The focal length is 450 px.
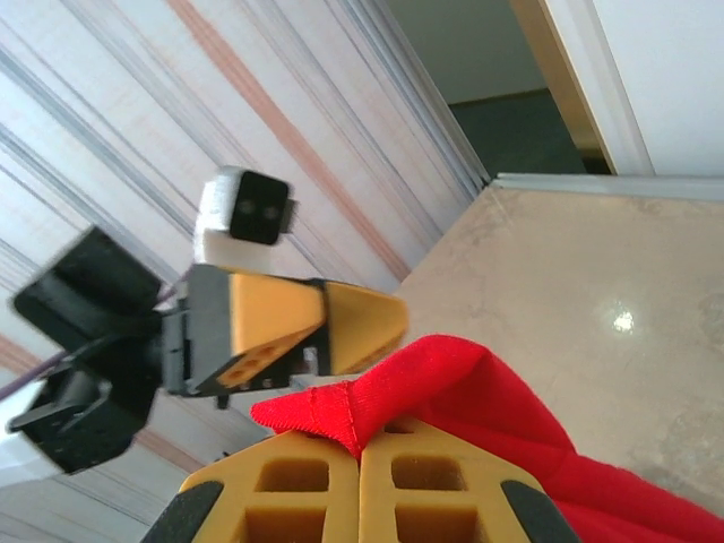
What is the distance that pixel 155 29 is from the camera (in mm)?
624

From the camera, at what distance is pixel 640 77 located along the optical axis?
598mm

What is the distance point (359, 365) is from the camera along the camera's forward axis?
0.256 metres

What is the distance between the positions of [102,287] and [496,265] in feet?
1.864

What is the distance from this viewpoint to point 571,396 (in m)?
0.479

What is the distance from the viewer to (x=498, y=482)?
0.207 ft

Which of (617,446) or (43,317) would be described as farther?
(617,446)

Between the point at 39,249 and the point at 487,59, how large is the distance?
288.4 cm

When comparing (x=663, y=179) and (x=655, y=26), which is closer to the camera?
(x=655, y=26)

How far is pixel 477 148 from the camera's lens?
8.900 ft

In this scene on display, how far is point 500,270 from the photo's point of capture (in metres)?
0.684

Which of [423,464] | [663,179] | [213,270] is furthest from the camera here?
[663,179]

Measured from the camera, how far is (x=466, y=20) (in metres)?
2.708

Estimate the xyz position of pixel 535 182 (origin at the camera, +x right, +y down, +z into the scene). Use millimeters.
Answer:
(312, -152, 785)

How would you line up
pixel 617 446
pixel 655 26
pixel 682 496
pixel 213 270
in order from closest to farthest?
pixel 213 270 → pixel 682 496 → pixel 617 446 → pixel 655 26

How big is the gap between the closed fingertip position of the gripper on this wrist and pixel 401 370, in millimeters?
19

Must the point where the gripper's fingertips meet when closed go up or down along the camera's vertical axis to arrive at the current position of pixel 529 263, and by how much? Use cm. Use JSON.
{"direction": "up", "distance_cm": 4.2}

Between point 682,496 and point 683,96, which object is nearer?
point 682,496

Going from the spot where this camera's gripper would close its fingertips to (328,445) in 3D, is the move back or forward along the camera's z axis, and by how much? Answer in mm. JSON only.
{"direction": "back", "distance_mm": 19}

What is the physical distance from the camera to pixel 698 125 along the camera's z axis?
23.29 inches

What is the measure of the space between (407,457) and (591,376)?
48.4 centimetres

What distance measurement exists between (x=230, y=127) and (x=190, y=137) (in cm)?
6.3

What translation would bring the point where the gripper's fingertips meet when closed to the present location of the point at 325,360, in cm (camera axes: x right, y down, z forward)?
(-2.1, 2.1, 17.4)

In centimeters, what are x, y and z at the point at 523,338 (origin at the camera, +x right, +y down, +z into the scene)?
(21.0, 9.0, 56.9)

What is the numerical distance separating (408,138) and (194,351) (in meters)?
0.717

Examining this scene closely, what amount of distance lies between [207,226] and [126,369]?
0.399 ft

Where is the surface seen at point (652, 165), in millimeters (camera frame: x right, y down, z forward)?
(460, -162, 694)
